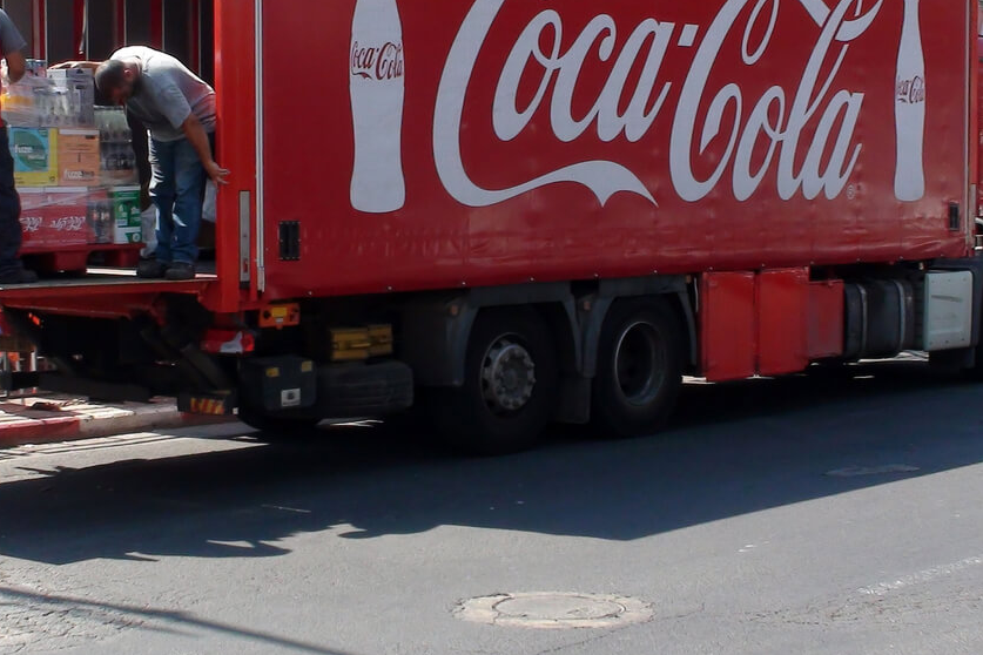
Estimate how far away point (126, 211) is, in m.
9.18
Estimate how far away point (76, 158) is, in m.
9.00
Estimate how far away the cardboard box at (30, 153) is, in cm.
875.0
